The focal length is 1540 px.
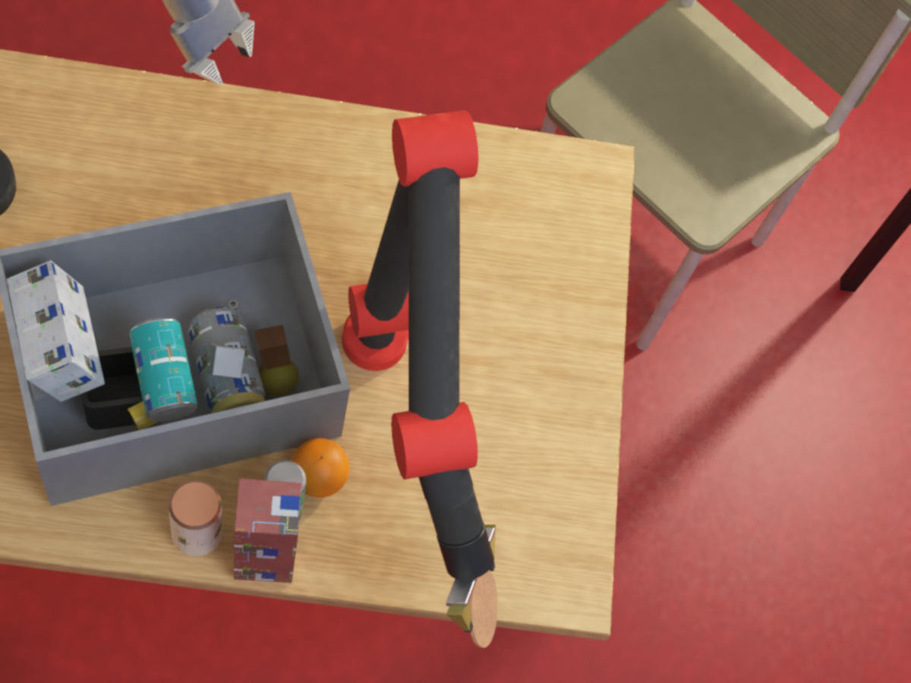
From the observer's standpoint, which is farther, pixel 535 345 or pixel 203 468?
pixel 535 345

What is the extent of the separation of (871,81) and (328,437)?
1306 mm

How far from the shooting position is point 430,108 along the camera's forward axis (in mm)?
3410

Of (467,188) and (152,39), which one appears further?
(152,39)

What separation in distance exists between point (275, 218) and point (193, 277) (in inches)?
6.53

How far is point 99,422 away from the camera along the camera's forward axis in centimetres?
206.4

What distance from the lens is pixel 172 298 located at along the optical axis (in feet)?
7.167

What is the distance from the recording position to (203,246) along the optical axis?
2.135 meters

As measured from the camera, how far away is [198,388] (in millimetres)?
2132

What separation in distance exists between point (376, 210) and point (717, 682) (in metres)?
1.239

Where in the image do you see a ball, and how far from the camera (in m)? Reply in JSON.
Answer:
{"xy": [279, 379], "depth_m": 2.098}

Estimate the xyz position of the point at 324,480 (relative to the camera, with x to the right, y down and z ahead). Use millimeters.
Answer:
(-173, 184, 2035)

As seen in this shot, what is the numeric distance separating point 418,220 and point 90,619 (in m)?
1.530

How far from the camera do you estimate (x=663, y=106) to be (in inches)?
115.47

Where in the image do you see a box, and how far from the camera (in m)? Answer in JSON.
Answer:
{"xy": [266, 530], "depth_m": 1.847}

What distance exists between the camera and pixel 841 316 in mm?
3326

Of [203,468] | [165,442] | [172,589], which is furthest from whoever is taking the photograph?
[172,589]

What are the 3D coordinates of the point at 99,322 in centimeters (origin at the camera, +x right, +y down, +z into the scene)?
(-49.8, -2.6, 215.4)

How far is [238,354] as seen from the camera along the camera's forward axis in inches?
79.30
